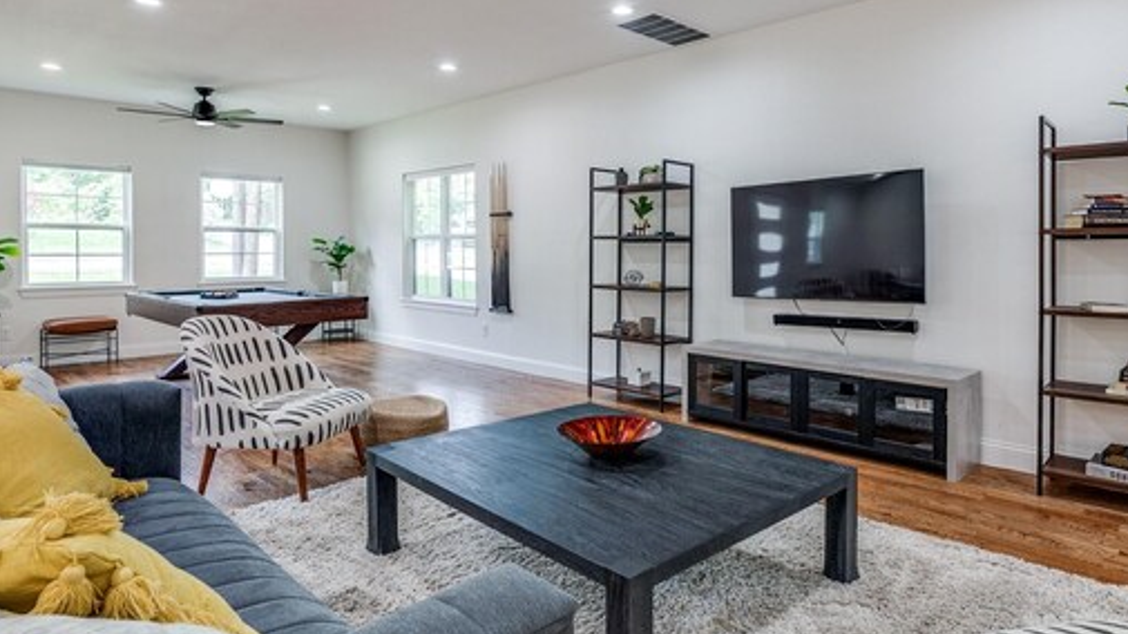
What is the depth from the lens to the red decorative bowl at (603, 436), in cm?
254.9
